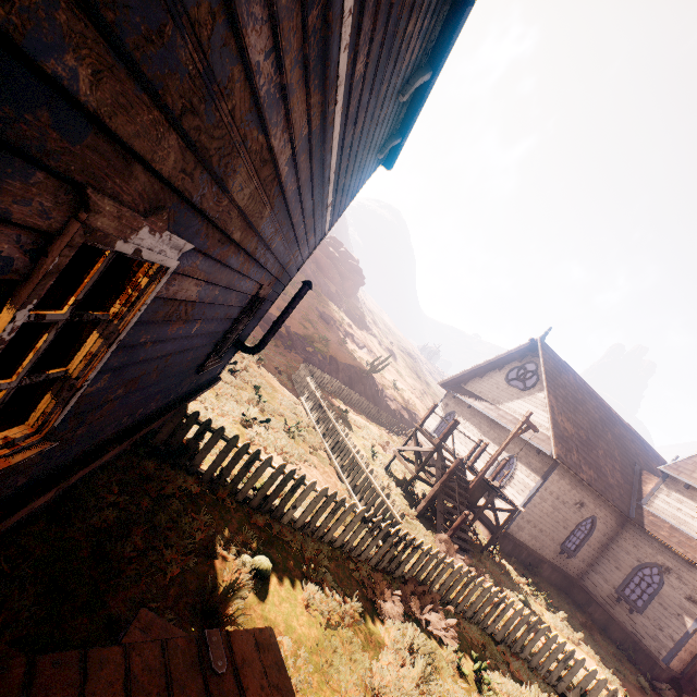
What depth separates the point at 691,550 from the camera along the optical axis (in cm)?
1470

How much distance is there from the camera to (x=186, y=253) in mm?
2369

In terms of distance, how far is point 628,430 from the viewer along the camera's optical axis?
22.4 m

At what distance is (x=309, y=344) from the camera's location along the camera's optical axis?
25.9 metres

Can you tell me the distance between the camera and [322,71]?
233cm

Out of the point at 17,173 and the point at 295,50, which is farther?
the point at 295,50

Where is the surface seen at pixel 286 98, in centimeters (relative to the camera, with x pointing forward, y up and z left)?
(212, 152, 37)

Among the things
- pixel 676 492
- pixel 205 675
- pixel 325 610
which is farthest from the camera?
pixel 676 492

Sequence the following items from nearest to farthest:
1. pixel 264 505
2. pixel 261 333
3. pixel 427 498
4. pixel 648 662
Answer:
pixel 264 505 < pixel 427 498 < pixel 648 662 < pixel 261 333

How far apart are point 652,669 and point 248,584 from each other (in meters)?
19.0

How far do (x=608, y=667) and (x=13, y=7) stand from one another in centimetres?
1897

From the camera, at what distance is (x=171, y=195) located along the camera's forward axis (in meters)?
1.78

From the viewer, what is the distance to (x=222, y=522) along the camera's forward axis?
18.6 ft

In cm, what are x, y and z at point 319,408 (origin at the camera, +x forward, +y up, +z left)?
(1394, -242, 115)

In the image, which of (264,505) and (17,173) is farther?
(264,505)

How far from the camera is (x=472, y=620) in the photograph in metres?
8.24

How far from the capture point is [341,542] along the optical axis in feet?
23.2

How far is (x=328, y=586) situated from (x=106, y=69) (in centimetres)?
700

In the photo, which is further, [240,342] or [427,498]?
[427,498]

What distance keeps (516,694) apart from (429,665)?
2549 mm

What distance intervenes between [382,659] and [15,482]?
5.74 meters

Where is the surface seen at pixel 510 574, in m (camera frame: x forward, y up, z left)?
(13.81, -8.96, -6.41)

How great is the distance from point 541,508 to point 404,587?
1190cm
